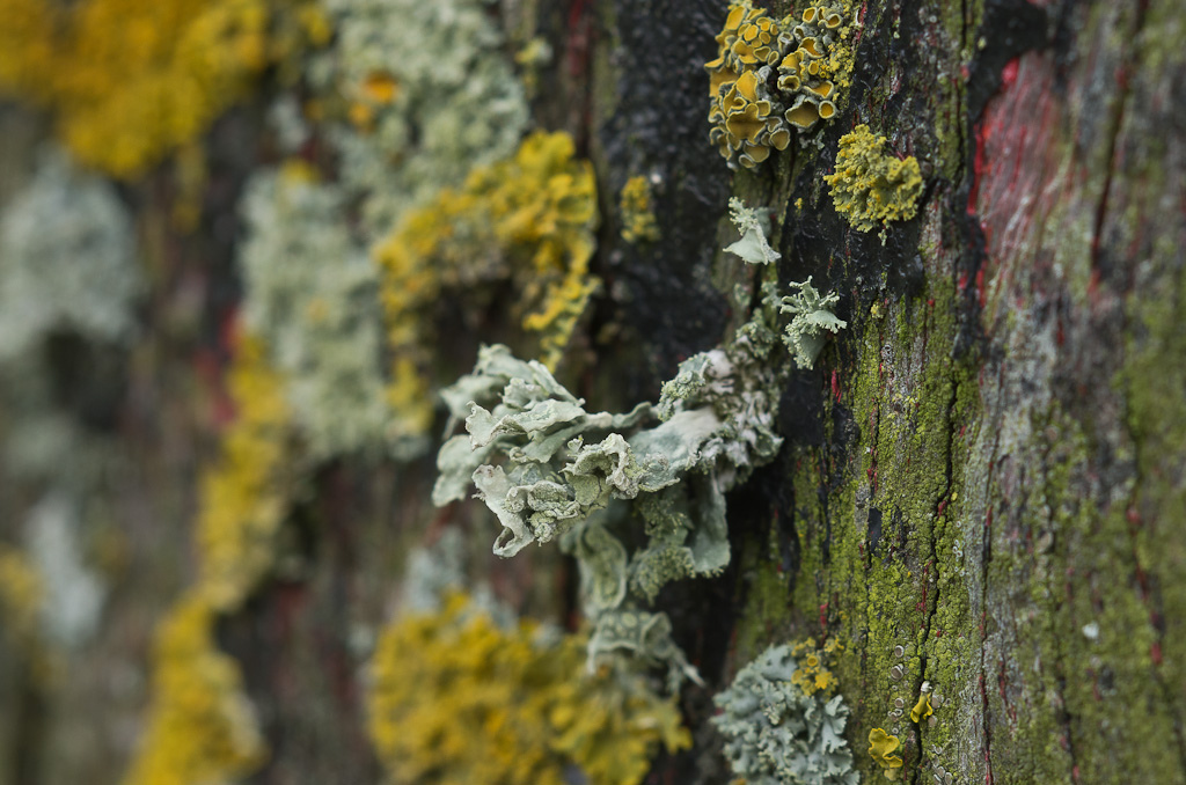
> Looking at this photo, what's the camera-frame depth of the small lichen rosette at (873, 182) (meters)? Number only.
0.112
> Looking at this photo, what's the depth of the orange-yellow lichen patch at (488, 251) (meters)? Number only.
0.148
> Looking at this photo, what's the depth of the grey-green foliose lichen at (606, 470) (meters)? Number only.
0.113
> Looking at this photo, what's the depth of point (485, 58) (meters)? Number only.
0.151
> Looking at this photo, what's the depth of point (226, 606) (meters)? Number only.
0.196
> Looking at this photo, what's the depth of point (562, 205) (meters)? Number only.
0.140
